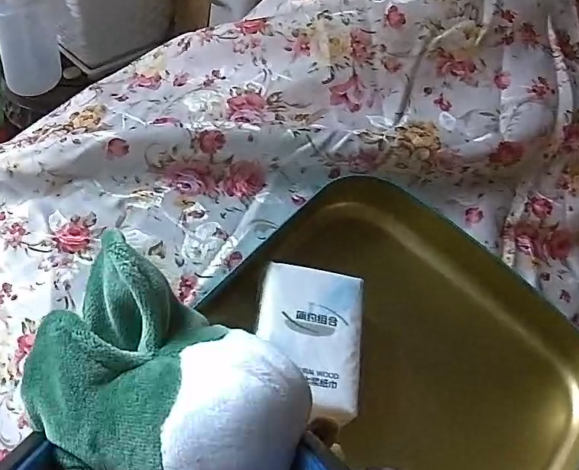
Prompt: At which pixel can you see the gold metal tray, and how far away, in mm?
Response: (476, 348), 311 mm

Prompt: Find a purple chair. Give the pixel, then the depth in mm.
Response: I can't see the purple chair here.

Prompt: Point to the flowered bedspread, then give the depth in mm.
Response: (399, 81), 361 mm

Prompt: Depth reading at the spot at (300, 400)?
Response: Measured from the camera, the spot at (300, 400) is 127 mm away.

Prompt: Could you estimate how far the white tissue pack is from the camera?
Response: Along the camera's viewing axis, the white tissue pack is 267 mm out.

